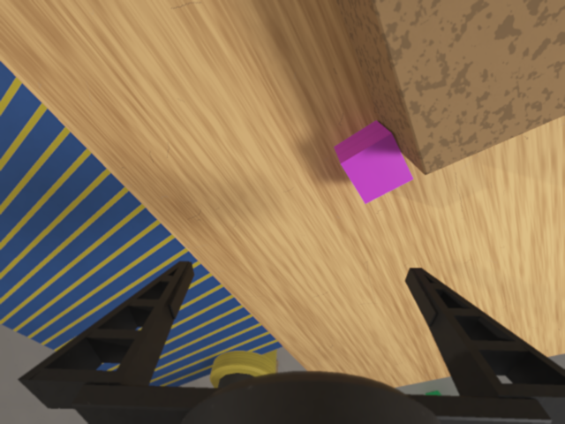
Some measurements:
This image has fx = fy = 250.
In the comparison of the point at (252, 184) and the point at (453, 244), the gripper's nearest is the point at (252, 184).
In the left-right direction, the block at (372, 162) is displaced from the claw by 4.6 cm right.
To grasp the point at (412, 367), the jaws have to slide right.
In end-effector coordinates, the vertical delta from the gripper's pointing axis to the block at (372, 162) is 3.9 cm up.
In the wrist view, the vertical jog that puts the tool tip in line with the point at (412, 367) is 26.1 cm down.
